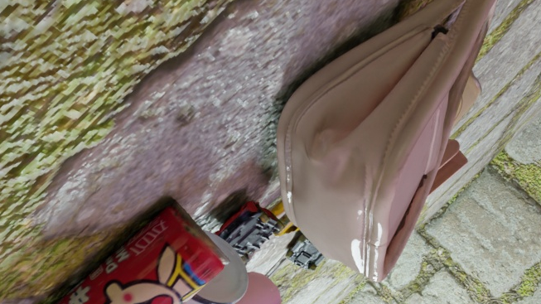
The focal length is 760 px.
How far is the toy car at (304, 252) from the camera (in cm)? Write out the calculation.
Opposite edges: (290, 242), (317, 264)
Real size ≈ 4.4 cm
Size in pixels = sqrt((317 - 290)^2 + (264 - 242)^2) = 35 px
Depth = focal length * real size / size in pixels = 760 * 4.4 / 35 = 95.5 cm
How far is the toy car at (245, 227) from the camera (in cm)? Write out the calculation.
Opposite edges: (233, 248), (272, 211)
Real size ≈ 4.4 cm
Size in pixels = sqrt((272 - 233)^2 + (248 - 211)^2) = 54 px
Depth = focal length * real size / size in pixels = 760 * 4.4 / 54 = 61.9 cm
